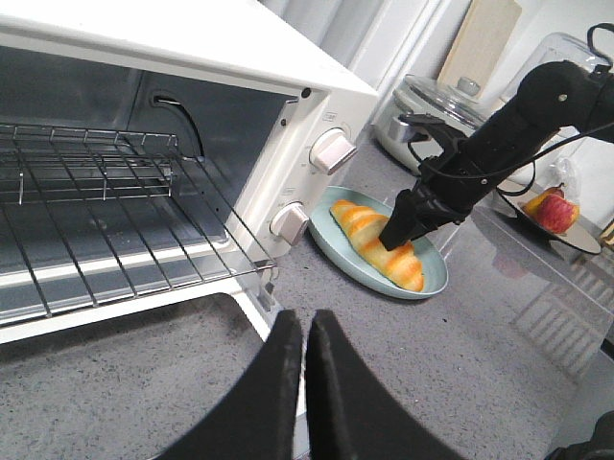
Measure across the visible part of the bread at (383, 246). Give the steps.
Actual size ≈ 15.4 cm
Endpoints: (337, 200), (423, 286)
Size in the image = √((423 - 337)² + (286 - 200)²) = 122 px
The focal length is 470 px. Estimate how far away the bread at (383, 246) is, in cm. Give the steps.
Depth = focal length × actual size / size in the image = 470 × 15.4 / 122 = 59.3 cm
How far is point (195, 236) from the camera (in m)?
0.405
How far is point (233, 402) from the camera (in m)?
0.074
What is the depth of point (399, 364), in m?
0.432
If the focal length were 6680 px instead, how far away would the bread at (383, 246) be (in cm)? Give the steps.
Depth = focal length × actual size / size in the image = 6680 × 15.4 / 122 = 843.2 cm
